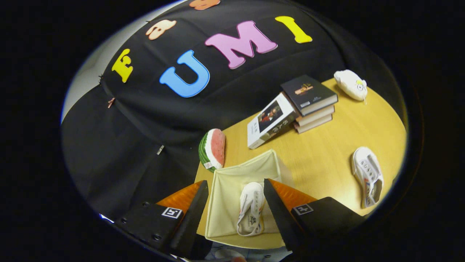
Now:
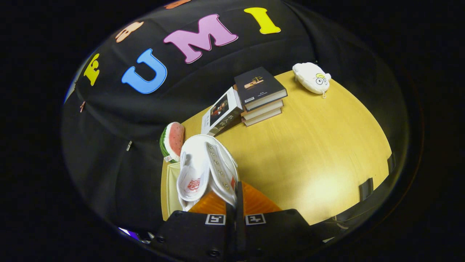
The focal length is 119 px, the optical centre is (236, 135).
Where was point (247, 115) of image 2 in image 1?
[302, 121]
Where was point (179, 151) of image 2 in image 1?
[221, 159]
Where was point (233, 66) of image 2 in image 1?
[276, 73]
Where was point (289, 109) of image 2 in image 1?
[338, 115]
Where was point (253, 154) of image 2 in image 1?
[309, 162]
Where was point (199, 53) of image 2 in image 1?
[242, 59]
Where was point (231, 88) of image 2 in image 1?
[281, 95]
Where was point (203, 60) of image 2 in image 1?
[247, 66]
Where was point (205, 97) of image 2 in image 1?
[249, 105]
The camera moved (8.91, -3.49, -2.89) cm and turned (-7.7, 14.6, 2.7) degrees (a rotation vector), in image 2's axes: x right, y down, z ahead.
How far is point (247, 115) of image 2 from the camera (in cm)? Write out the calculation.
Same point in image 1: (302, 121)
Lens distortion: too large to triangulate
Depth by eye ≈ 44.3 cm
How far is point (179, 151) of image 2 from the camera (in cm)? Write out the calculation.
Same point in image 1: (221, 159)
Lens distortion: too large to triangulate
Depth by eye ≈ 56.8 cm
